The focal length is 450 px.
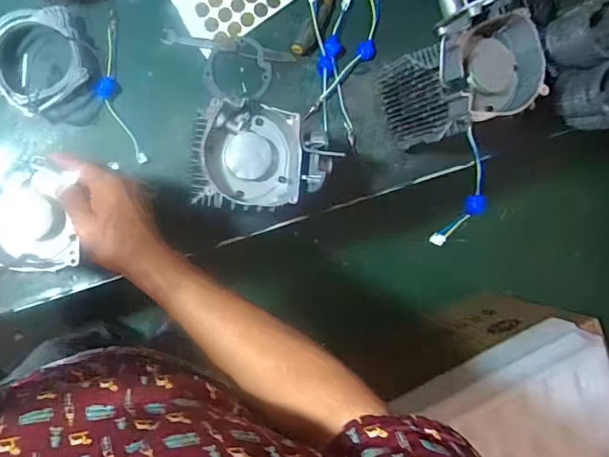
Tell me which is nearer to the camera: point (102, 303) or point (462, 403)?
point (462, 403)

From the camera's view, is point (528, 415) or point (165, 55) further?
point (528, 415)

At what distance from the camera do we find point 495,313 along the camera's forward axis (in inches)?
59.60

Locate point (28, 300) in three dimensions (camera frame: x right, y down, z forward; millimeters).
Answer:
(-410, 106, 610)

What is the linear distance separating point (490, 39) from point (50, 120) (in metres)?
0.592

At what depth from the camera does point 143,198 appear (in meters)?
0.658

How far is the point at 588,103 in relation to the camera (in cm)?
76.4

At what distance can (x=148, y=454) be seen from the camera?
0.764 feet

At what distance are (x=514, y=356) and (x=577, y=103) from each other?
49.9cm

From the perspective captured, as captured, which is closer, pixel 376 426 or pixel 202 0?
pixel 376 426

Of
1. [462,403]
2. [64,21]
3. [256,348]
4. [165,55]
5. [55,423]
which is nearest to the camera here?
[55,423]

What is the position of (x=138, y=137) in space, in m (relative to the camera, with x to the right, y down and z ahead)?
(-0.251, -0.137, 0.636)

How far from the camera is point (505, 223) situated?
1753mm

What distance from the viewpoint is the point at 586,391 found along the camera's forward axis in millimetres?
1030

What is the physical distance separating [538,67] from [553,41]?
28.1 centimetres

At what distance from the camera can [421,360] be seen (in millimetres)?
1578

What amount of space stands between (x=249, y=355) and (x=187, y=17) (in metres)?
0.509

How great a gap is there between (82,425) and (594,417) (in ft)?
3.564

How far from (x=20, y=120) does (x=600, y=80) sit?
34.50 inches

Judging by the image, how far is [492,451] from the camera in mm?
1005

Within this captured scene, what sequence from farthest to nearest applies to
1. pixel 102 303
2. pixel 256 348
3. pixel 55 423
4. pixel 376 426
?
pixel 102 303
pixel 256 348
pixel 376 426
pixel 55 423

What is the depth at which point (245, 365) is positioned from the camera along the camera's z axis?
0.391 metres

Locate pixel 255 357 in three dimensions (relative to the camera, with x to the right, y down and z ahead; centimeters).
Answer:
(-4.5, 11.1, 38.8)
